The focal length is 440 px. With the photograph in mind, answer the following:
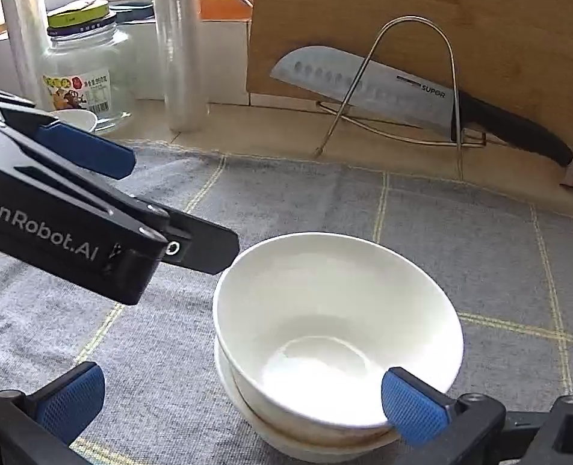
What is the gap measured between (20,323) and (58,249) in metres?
0.214

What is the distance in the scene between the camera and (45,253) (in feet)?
0.308

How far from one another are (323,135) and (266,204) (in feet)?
0.475

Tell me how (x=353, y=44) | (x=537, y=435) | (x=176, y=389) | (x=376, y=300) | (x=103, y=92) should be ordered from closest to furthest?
(x=537, y=435) < (x=376, y=300) < (x=176, y=389) < (x=353, y=44) < (x=103, y=92)

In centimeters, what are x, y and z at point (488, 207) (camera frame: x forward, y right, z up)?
(38.0, 18.5, 2.5)

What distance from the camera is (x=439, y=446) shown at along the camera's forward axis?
0.231 ft

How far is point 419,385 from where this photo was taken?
0.110 metres

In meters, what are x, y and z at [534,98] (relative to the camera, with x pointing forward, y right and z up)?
(0.368, 0.238, 0.130)

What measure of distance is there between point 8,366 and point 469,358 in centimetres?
28.9

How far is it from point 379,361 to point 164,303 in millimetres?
151

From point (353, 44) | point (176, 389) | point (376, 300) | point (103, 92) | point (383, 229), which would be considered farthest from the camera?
point (103, 92)

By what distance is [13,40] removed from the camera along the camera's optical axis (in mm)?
445

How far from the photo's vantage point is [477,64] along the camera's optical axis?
0.371m

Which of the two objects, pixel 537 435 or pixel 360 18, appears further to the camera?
pixel 360 18

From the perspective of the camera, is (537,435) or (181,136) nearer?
(537,435)

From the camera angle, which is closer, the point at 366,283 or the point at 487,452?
the point at 487,452

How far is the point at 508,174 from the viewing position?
43.0 cm

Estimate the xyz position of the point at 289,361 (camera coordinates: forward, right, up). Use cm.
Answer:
(19.4, 0.2, -5.7)

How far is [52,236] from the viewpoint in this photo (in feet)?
0.307

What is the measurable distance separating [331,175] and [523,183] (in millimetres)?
207

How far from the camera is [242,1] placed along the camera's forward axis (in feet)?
1.419

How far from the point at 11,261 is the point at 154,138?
21.8 cm

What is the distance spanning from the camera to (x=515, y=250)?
1.104 ft
